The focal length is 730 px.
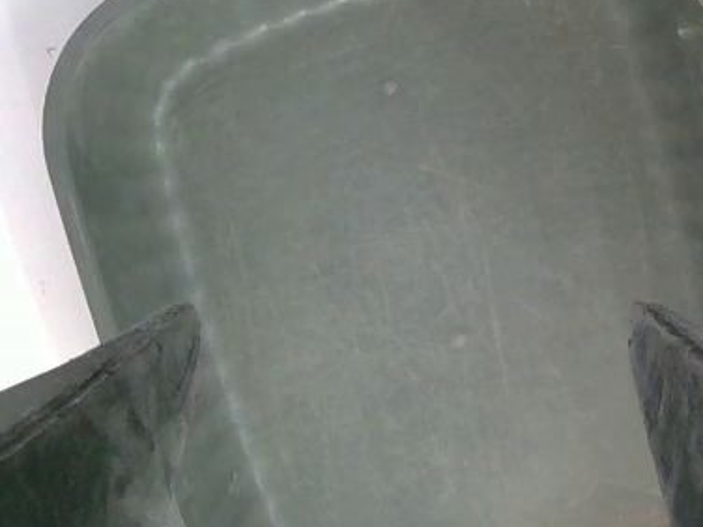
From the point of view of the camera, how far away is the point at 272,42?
315mm

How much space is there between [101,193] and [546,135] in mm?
187

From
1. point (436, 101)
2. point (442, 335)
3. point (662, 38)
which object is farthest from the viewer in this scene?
point (442, 335)

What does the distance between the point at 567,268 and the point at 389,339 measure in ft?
0.29

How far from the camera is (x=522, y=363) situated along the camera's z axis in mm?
336

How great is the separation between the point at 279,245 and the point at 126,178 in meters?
0.07

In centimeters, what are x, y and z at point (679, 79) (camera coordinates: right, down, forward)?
(13.3, -7.5, 27.9)

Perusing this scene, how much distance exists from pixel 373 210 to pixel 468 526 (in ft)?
0.53

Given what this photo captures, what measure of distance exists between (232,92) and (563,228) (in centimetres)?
15.9

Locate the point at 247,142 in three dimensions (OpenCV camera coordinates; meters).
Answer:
(-0.045, -0.054, 0.327)

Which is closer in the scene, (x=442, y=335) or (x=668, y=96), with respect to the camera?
(x=668, y=96)

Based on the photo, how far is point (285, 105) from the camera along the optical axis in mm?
322

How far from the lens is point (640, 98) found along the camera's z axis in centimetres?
30.4

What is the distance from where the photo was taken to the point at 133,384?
0.12 metres

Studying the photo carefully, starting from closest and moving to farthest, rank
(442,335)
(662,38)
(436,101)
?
(662,38), (436,101), (442,335)

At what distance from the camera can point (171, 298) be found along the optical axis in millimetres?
329

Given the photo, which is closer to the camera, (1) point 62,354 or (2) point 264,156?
(2) point 264,156

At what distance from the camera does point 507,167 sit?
319 millimetres

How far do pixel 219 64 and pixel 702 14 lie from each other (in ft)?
0.65

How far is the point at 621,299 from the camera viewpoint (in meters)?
0.33

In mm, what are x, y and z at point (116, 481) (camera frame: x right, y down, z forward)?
(-35, 32, 114)

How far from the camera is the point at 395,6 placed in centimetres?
30.7

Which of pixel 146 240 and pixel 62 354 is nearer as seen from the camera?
pixel 146 240
